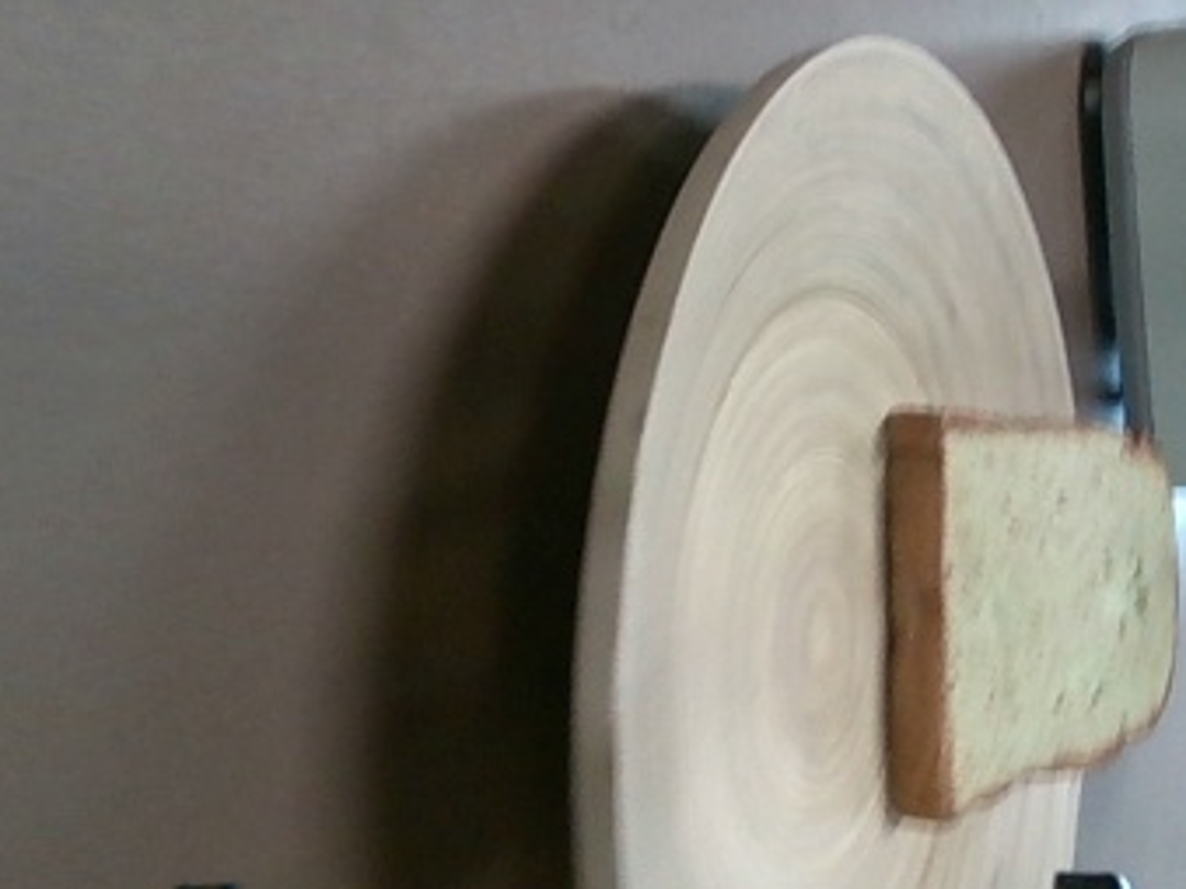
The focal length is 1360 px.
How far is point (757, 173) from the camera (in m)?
0.271
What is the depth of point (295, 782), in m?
0.204
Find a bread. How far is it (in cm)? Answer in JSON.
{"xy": [1030, 533], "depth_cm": 40.1}
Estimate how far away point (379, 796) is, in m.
0.220
